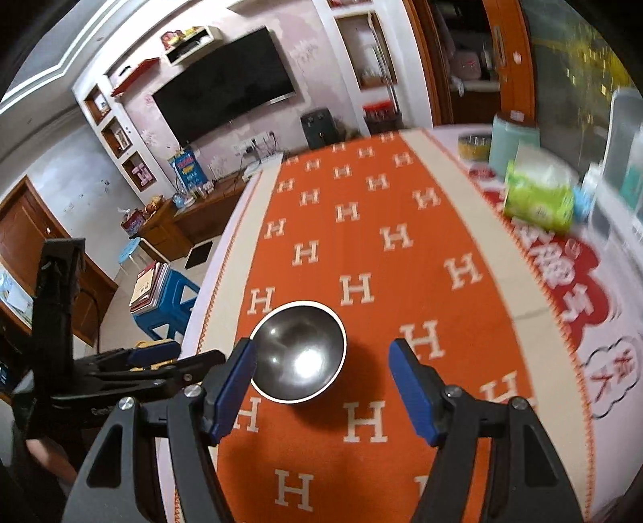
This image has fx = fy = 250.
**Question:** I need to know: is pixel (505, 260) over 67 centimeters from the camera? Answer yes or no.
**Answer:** No

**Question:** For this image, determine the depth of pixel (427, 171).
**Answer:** 45 centimeters

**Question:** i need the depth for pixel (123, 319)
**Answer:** 189 centimeters

